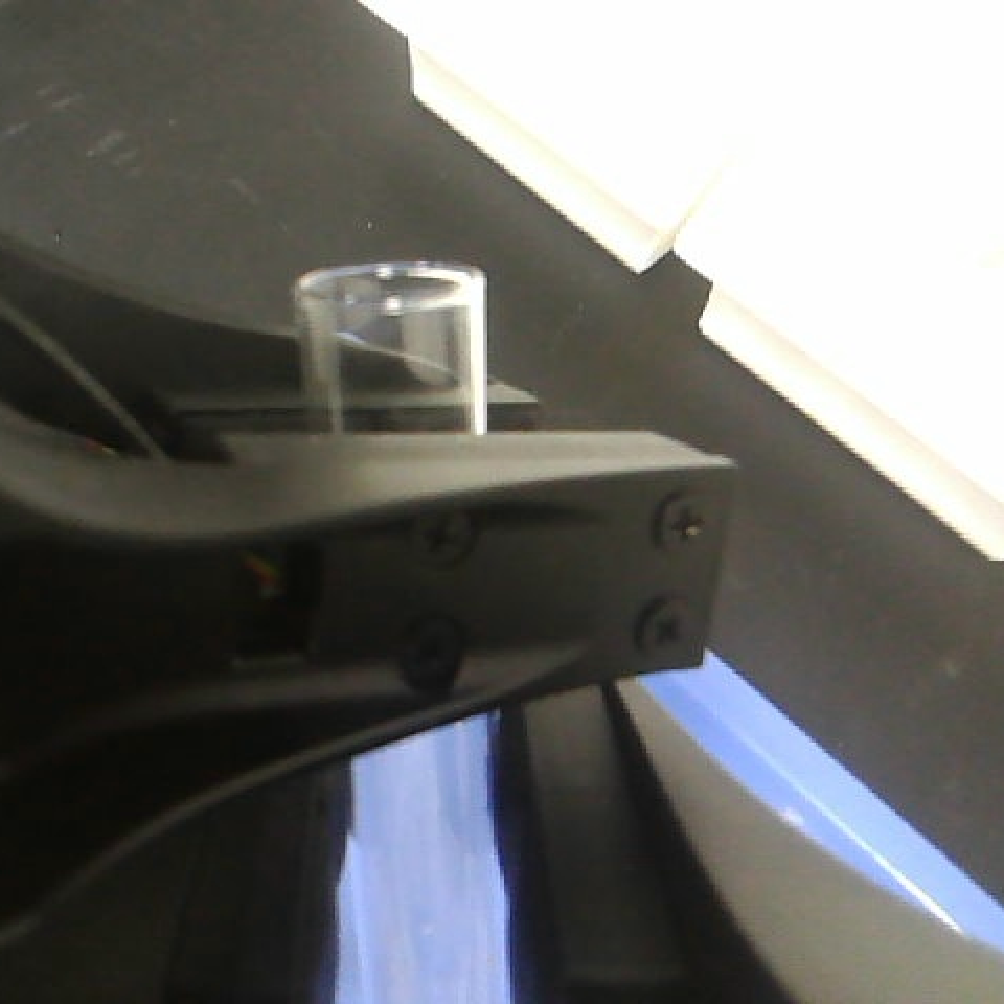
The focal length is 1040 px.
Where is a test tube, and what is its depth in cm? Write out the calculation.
Location: (390, 329)
Endpoints: (302, 348), (484, 348)
Span in pixels = 484 - 302 = 182 px
Real span ≈ 1.9 cm
Distance = focal length * real span / span in pixels = 1040 * 1.9 / 182 = 10.9 cm
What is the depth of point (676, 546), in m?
0.09
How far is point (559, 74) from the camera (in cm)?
38.1
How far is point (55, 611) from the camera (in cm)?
7.1
